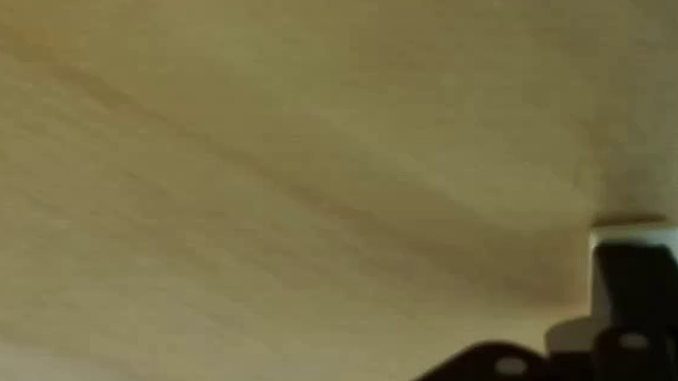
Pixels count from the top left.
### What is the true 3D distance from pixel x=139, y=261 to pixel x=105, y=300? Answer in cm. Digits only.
1.1

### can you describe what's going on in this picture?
it's a blurry close-up of a pale, tan surface with faint streaks of grain running diagonally. dark gripper parts poke in at the bottom right, next to something with a light edge. the rest of the view looks empty.

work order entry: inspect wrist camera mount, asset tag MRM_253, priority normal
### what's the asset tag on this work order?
MRM_253

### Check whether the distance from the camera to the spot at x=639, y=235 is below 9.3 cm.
No.

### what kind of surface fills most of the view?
a tan, wood-grain surface

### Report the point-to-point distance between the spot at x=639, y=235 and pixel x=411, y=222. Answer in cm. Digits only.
4.5

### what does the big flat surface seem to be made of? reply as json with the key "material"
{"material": "wood"}

